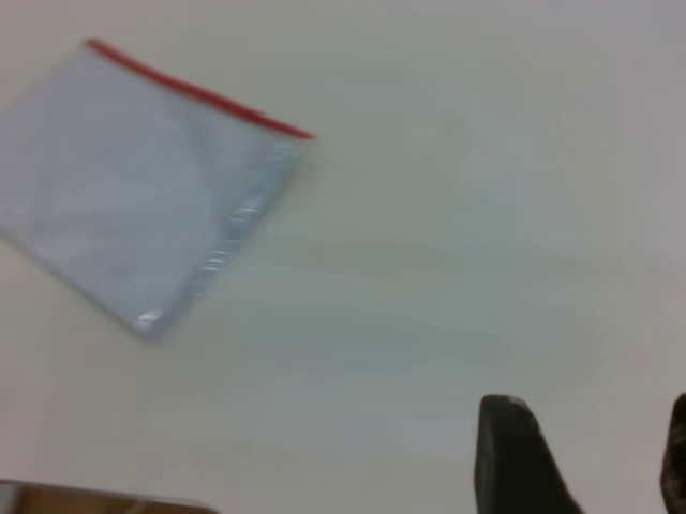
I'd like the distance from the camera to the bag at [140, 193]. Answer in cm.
~61.5 centimetres

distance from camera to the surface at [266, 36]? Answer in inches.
~27.0 inches

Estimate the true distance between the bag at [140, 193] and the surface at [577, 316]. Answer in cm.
~40.0 centimetres

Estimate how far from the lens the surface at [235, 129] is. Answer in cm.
~64.4 centimetres

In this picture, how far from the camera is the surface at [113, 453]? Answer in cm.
~49.4 centimetres

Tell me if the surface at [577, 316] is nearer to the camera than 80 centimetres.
yes

